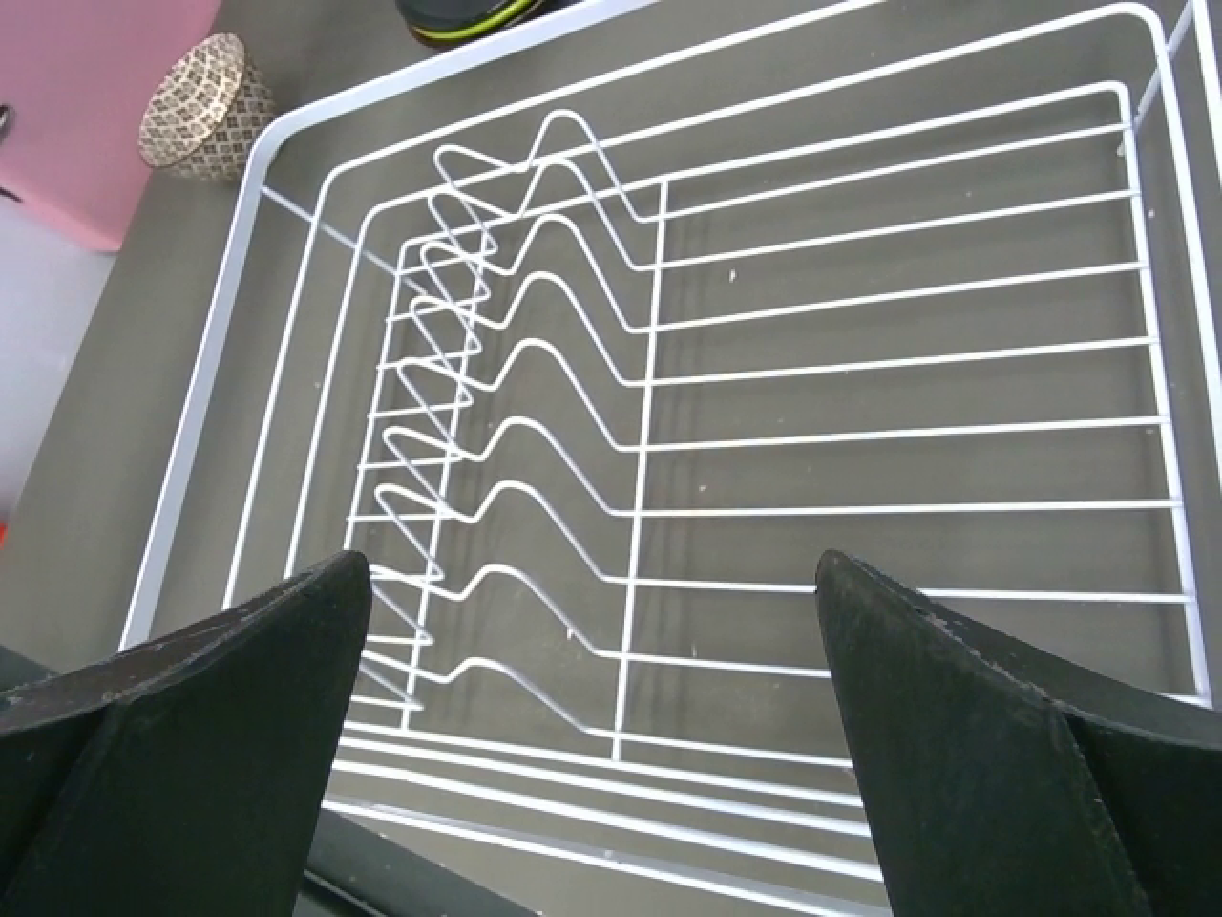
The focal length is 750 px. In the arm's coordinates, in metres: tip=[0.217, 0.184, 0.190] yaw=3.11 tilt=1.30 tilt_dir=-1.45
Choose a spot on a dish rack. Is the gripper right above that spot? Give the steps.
Dish rack: at (694, 373)
Where the gripper would land: (801, 665)
Gap right in the image ≈ -0.036 m
Gap up in the image ≈ 0.135 m
Image right, in the arm's axes = (cos(yaw), sin(yaw)) = (cos(3.11), sin(3.11)) = (-1.000, 0.032)
Image up, in the arm's axes = (-sin(yaw), cos(yaw)) = (-0.032, -1.000)
Move = gap right × image right + gap up × image up = -0.036 × (-1.000, 0.032) + 0.135 × (-0.032, -1.000) = (0.032, -0.136) m
Goal = tip + move = (0.217, 0.184) + (0.032, -0.136) = (0.249, 0.048) m
Distance to move = √(0.032² + (-0.136)²) = 0.140 m
Lined up (within 0.02 m)? 0.140 ≥ 0.02, so no
